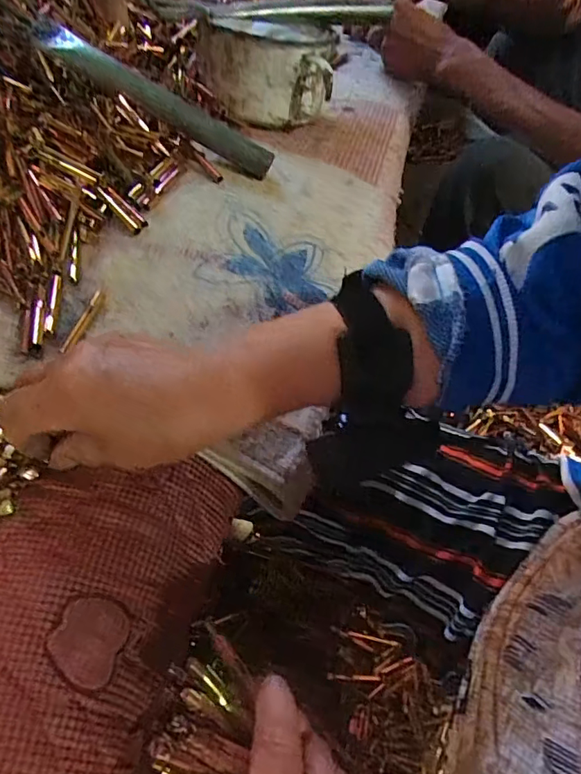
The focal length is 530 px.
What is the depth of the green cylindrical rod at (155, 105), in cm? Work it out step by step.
Edge pixels: (34, 26), (268, 170)
Real size ≈ 23.2 cm
Size in the image = √((268 − 34)² + (170 − 26)²) = 275 px
Depth = focal length × real size / size in the image = 530 × 23.2 / 275 = 44.7 cm
